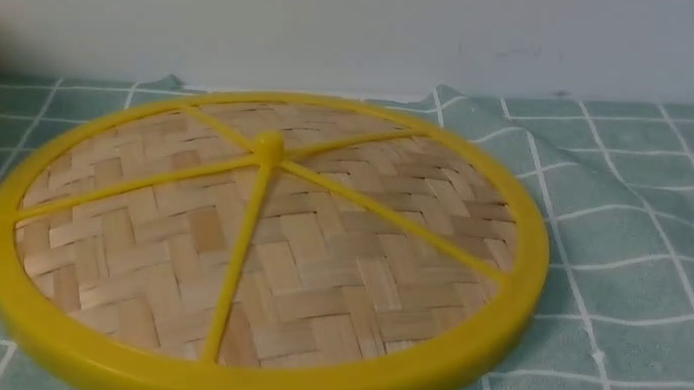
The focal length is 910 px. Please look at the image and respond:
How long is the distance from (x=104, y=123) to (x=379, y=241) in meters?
0.19

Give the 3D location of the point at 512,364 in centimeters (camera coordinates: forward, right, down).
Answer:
(36.9, 6.7, 6.8)

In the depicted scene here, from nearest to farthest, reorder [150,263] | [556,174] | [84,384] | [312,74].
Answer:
[84,384]
[150,263]
[556,174]
[312,74]

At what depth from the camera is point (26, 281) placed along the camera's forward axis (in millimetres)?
368

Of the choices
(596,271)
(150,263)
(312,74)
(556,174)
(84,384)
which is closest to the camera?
(84,384)

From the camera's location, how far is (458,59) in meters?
0.59

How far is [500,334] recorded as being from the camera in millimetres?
363

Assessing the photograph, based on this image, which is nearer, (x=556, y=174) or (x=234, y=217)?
(x=234, y=217)

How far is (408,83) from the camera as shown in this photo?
23.69 inches

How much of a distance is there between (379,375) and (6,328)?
153 millimetres

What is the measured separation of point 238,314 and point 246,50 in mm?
275

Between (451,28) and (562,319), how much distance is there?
24.5 cm

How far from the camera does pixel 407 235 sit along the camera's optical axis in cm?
39.8

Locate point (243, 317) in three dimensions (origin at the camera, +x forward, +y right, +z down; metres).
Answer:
(0.348, -0.040, 0.047)

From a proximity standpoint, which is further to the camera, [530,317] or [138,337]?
[530,317]

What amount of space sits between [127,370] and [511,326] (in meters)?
0.15

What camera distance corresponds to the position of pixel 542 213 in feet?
1.54

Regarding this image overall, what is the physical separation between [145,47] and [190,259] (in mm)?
251

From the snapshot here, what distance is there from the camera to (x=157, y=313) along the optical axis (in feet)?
1.15

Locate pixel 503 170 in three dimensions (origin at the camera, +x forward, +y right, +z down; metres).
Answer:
(0.477, 0.080, -0.012)

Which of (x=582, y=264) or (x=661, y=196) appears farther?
(x=661, y=196)

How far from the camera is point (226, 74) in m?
0.59

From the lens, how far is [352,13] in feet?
1.89
